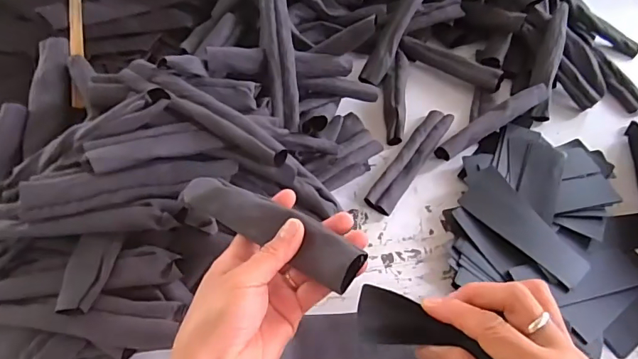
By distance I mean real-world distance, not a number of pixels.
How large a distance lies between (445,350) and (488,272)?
0.672ft

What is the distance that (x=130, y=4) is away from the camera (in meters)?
0.644

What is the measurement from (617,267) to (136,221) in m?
0.499

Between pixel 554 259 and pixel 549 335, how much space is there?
0.241 meters

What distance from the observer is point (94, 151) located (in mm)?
408

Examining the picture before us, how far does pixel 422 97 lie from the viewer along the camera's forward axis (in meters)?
0.658

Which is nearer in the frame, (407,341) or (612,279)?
(407,341)

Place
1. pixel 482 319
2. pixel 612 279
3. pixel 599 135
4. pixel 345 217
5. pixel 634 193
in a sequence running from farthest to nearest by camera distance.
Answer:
pixel 599 135 > pixel 634 193 > pixel 612 279 > pixel 345 217 > pixel 482 319

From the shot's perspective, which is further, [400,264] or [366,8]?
[366,8]

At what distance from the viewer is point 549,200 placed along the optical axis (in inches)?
20.19

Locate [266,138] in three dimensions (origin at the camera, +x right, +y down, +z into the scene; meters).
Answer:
(-0.049, -0.039, 0.433)

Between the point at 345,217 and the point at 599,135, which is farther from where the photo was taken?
the point at 599,135

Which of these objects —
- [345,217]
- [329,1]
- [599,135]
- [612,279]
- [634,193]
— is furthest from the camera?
[329,1]

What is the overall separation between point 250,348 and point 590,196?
1.458 feet

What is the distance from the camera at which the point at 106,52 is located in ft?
1.900

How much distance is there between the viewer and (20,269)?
0.421m

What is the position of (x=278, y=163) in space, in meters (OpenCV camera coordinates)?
(-0.037, -0.015, 0.431)

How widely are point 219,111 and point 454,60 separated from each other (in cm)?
40.1

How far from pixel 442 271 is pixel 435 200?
0.097 metres

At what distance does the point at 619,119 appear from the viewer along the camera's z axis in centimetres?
63.4

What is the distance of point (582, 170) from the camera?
1.790ft

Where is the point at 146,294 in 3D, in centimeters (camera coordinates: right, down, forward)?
(-15.0, 10.0, 40.2)

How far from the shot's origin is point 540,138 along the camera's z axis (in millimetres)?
580
